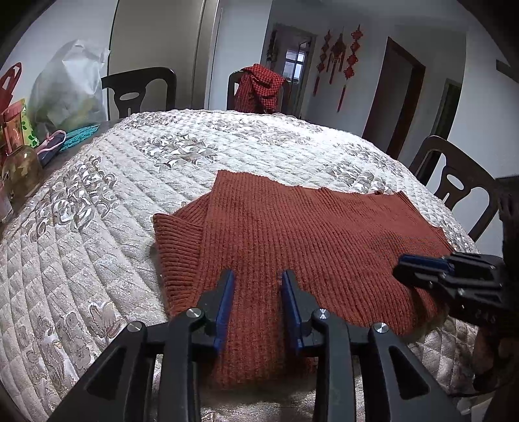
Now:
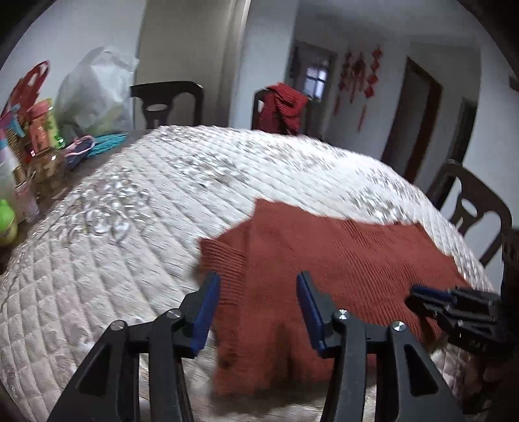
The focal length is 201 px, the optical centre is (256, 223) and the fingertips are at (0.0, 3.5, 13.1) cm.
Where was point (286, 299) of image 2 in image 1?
[250, 277]
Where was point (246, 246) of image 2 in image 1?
[205, 220]
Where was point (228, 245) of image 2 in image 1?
[185, 220]
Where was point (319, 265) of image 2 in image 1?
[290, 237]
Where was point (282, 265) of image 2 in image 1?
[247, 239]
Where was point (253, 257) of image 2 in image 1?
[213, 231]
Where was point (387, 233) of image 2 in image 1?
[367, 203]
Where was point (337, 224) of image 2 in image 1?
[310, 193]
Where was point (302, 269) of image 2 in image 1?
[271, 243]
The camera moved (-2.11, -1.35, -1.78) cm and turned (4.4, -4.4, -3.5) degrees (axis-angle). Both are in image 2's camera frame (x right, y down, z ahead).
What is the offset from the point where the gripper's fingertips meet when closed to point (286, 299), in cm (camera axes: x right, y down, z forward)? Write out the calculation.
Same point in image 1: (250, 277)
Lens distortion: too large to triangulate
Depth by eye: about 14.2 cm
Right of the camera: about 2.2 cm
Down from the camera: about 5.7 cm
From the fingertips = (right, down, depth) - fingertips = (2.2, 5.7, 14.2) - (0.0, 3.5, 13.1) = (2.2, 2.2, 1.1) cm
Between the fingers? no
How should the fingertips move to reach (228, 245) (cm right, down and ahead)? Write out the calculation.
Same point in image 1: (185, 220)
Lens distortion: too large to triangulate
Depth by eye: about 18.6 cm
Right of the camera = (x - centre x) * depth / focal length = (228 - 256) * 18.6 / 201 = -2.6 cm
Down from the camera = (y - centre y) * depth / focal length = (245 - 223) * 18.6 / 201 = 2.0 cm
From the fingertips = (right, down, depth) - fingertips = (-2.6, 2.0, 18.6) - (0.0, 3.5, 13.1) = (-2.6, -1.5, 5.5) cm
Between the fingers? no
